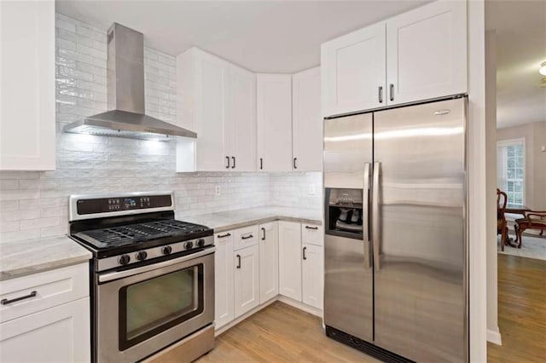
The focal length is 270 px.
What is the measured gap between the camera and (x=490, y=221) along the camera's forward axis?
2.30 m

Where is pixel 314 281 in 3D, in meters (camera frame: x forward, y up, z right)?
(2.64, -0.97, 0.40)

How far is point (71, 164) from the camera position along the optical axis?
79.8 inches

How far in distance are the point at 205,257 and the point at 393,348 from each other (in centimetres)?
153

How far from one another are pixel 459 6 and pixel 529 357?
8.48ft

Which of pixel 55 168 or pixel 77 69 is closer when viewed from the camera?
pixel 55 168

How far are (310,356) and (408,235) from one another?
1182mm

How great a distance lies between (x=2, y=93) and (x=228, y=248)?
69.5 inches

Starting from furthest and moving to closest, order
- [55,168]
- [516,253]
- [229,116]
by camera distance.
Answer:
[516,253], [229,116], [55,168]

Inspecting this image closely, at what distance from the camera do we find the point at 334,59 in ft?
7.58

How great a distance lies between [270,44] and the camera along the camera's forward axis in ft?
8.14

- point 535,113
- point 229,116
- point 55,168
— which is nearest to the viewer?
point 55,168

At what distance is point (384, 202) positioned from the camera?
6.52 feet

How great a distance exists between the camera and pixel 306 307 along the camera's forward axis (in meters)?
2.77

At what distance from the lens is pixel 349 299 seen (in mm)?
2205

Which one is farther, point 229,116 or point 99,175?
point 229,116

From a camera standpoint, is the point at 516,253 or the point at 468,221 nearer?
the point at 468,221

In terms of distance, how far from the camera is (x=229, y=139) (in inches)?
112

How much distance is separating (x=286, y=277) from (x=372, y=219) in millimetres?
1241

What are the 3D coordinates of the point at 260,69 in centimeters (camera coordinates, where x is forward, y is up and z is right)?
(304, 124, -14)

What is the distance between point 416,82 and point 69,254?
7.97ft

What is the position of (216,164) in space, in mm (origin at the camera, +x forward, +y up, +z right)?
(2697, 172, -558)

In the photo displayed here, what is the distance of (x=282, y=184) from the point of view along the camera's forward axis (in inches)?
144
